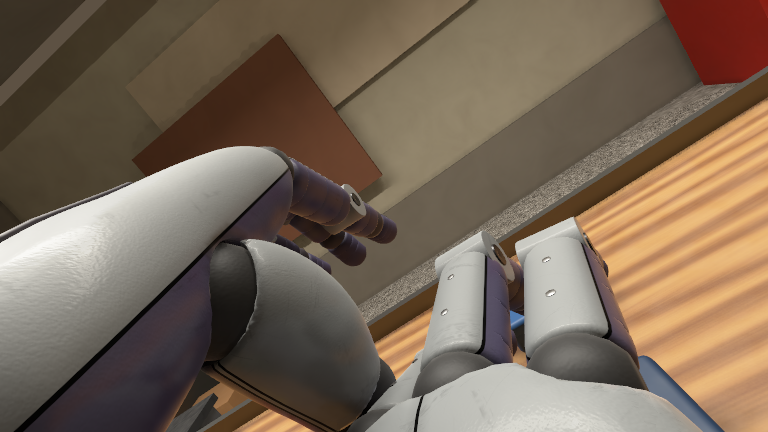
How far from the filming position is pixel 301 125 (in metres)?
3.306

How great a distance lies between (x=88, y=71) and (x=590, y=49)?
13.891ft

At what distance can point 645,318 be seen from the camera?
469 mm

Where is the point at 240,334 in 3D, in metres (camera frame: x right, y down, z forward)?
(-0.028, 0.023, 0.078)

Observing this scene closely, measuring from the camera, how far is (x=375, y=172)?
337.9 centimetres

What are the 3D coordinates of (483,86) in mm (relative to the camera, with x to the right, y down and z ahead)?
(831, -1081, 3297)

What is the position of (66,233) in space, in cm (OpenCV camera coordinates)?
(-4.9, 0.3, 6.1)

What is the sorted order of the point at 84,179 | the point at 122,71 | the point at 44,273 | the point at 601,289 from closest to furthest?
the point at 44,273 → the point at 601,289 → the point at 122,71 → the point at 84,179

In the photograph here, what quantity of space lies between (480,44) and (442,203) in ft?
4.424

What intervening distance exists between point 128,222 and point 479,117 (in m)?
3.508

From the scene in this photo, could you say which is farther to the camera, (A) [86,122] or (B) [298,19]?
(A) [86,122]

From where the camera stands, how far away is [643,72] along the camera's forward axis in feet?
10.408

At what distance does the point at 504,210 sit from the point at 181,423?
281.1 centimetres

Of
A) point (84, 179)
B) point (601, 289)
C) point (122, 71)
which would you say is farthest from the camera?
point (84, 179)

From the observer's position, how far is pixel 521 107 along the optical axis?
130.93 inches

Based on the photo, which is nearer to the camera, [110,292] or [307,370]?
[110,292]

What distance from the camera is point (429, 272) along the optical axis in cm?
340.9

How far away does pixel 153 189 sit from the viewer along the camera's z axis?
8.0cm

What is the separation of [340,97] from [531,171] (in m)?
1.756

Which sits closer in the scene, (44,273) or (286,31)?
(44,273)

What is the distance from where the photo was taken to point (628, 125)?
3283mm

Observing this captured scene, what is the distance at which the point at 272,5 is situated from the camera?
3160 millimetres

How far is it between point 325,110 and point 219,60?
98.2 cm
